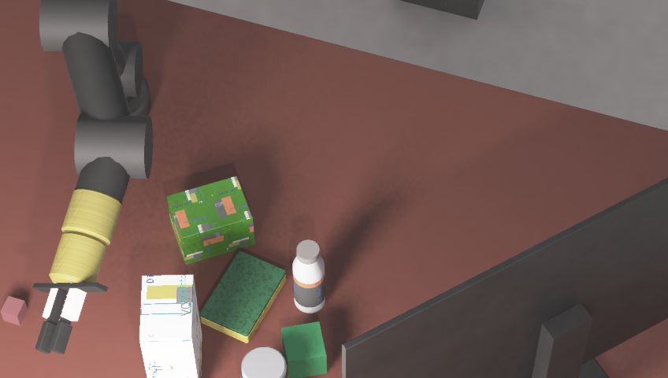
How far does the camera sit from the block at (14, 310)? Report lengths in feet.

approx. 7.7 feet

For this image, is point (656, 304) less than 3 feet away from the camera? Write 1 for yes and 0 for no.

0

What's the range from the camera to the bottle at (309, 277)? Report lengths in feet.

approx. 7.6 feet

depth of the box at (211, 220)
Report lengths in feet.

approx. 7.8 feet

